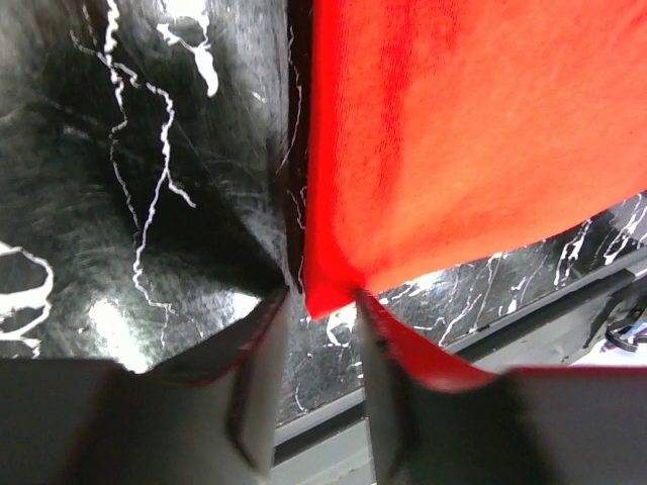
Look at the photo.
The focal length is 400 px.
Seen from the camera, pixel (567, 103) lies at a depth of 5.6 inches.
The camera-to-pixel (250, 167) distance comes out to 4.5 inches.
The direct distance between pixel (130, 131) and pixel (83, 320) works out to 2.4 inches.
